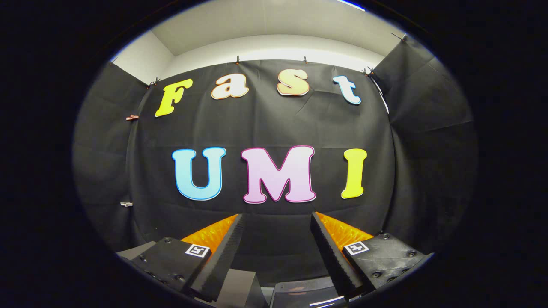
### how far away is the spot at pixel <282, 254> from the camera in this shot
Report lengths in meters. Round it. Tell me briefly.
Maybe 0.47 m.

### Which of the spot at pixel <270, 213> and the spot at pixel <276, 70> is at the greater distance from the camera? Tell me briefly.
It's the spot at pixel <276, 70>.

### Give me the range from the camera to the spot at pixel <302, 166>. Report lengths in meters. Round it. Tell me briefly.
Looks like 0.55 m.

### distance camera the spot at pixel <272, 157>
Report lengths in meters. Round it. Tell me briefly.
0.55 m.

### the depth at the spot at pixel <249, 170>? Report lengths in meters. Round it. Tell me briefly.
The spot at pixel <249, 170> sits about 0.53 m away.

### How much is the distance from the spot at pixel <302, 166> to the spot at pixel <249, 170>? Report lengths in meters. Round it. Tell me briefly.
Estimated: 0.21 m.

### Report the depth value at the spot at pixel <376, 190>. Report lengths in meters. Round it. Tell me briefly.
The spot at pixel <376, 190> sits about 0.56 m away.

### how far the spot at pixel <376, 190> from the spot at pixel <282, 254>
Report lengths in meters. Round it. Tell me briefly.
0.60 m or so.

